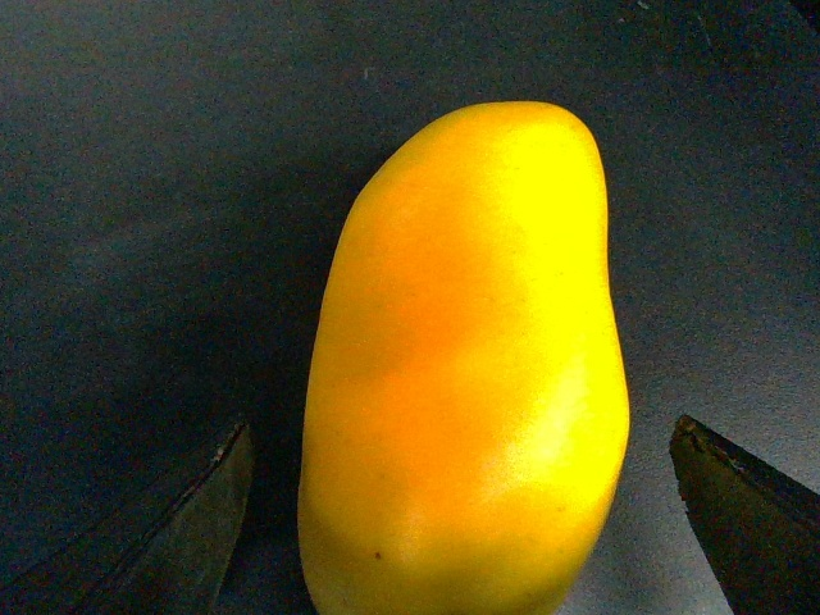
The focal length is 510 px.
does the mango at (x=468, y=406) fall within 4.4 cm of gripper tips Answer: Yes.
